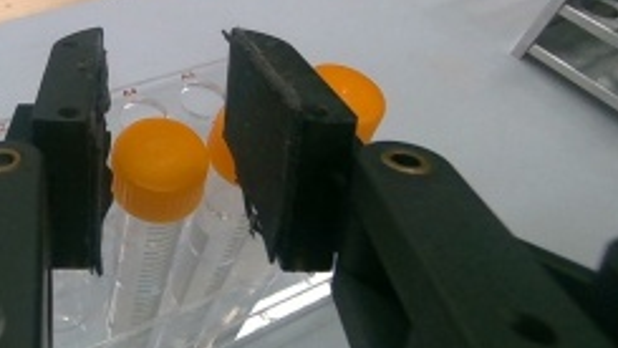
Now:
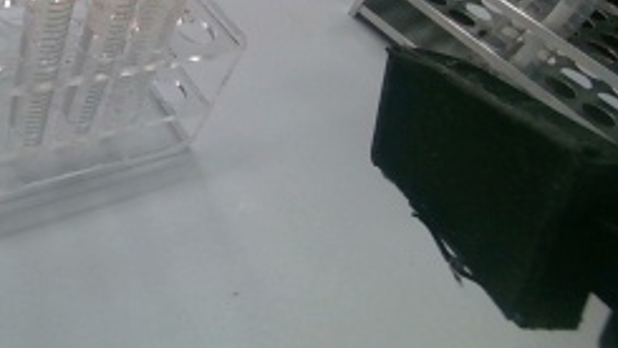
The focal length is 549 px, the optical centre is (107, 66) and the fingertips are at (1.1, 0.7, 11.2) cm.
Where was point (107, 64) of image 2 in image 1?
[224, 266]
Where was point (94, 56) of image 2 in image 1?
[210, 263]
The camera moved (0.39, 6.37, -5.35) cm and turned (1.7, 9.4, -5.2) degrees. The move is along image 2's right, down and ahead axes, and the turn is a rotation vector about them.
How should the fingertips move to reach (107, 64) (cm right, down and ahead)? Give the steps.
Match in image 1: (224, 266)
Lens distortion: small
Without the rotation = (224, 266) rotated by (-1.7, -9.4, 5.2) degrees = (114, 286)
Disparity in y = 286 - 64 = 222 px
Pixels from centre = 286 - 66 = 220 px
Depth = (focal length * move down - pixels from centre * move ahead) / disparity = (549 * 6.37 - 220 * (-5.35)) / 222 = (3497.13 - (-1177)) / 222 = 4674.13 / 222 = 21.1 cm
Right of the camera = (x - centre x) * depth / focal length = (107 - 107) * 21.1 / 549 = 0.0 cm
Down from the camera = (y - centre y) * depth / focal length = (64 - 66) * 21.1 / 549 = -0.1 cm
From the fingertips = (right, down, depth) - fingertips = (0.0, -0.1, 21.1) - (1.1, 0.7, 11.2) = (-1.1, -0.8, 9.9) cm
Is that point where the fingertips would close? no
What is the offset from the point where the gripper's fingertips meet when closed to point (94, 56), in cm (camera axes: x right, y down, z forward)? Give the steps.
Match in image 1: (210, 263)
Lens distortion: small
Without the rotation = (210, 263) rotated by (-1.7, -9.4, 5.2) degrees = (101, 283)
Disparity in y = 283 - 56 = 227 px
Pixels from centre = 283 - 66 = 217 px
Depth = (focal length * move down - pixels from centre * move ahead) / disparity = (549 * 6.37 - 217 * (-5.35)) / 227 = (3497.13 - (-1160.95)) / 227 = 4658.08 / 227 = 20.5 cm
Right of the camera = (x - centre x) * depth / focal length = (94 - 107) * 20.5 / 549 = -0.5 cm
Down from the camera = (y - centre y) * depth / focal length = (56 - 66) * 20.5 / 549 = -0.4 cm
From the fingertips = (right, down, depth) - fingertips = (-0.5, -0.4, 20.5) - (1.1, 0.7, 11.2) = (-1.6, -1.1, 9.3) cm
Is that point where the fingertips would close? no
